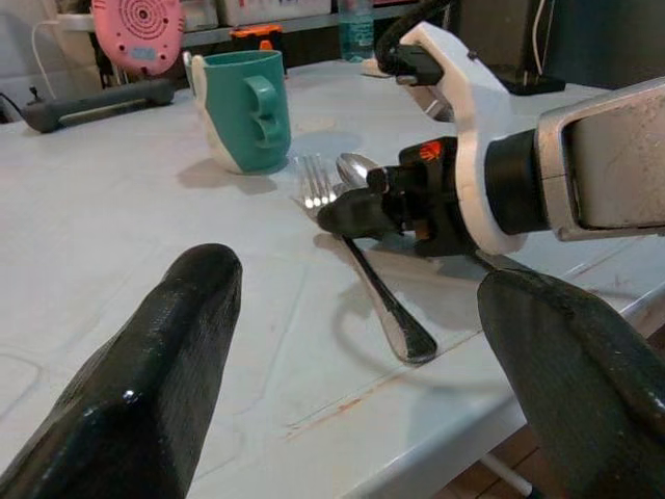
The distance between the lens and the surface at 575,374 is 6.8 centimeters.
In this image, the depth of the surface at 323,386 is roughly 18.3 centimeters.
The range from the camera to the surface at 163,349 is 6.2 centimeters.
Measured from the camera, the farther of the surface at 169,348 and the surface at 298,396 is the surface at 298,396.
